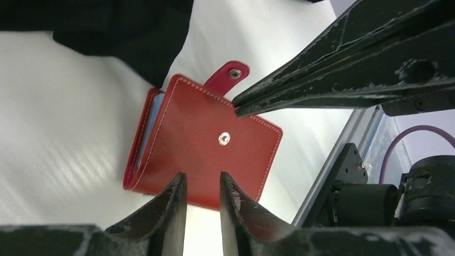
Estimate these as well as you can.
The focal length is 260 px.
The fingertips lie closer to one of the card holder located at (x=201, y=142) and the black cloth located at (x=133, y=30): the card holder.
